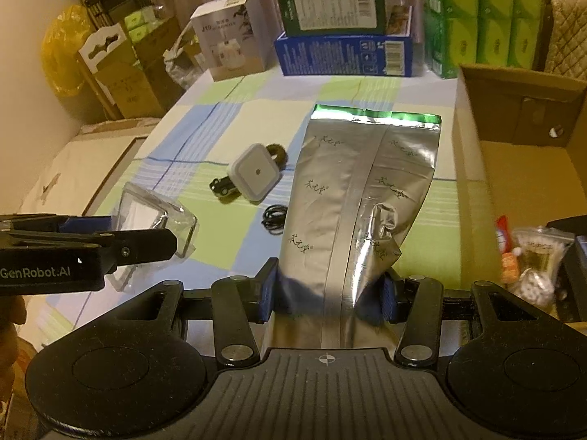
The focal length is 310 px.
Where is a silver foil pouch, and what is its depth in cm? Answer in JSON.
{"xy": [360, 194], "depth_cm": 12.8}
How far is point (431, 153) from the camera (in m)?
0.14
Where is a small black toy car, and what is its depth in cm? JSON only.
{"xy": [223, 190], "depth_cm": 41.7}
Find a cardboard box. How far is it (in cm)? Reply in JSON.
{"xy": [528, 80], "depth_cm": 32.8}
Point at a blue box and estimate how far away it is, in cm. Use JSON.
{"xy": [343, 55], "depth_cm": 57.1}
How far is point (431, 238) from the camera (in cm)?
34.2
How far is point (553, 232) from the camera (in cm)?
24.7
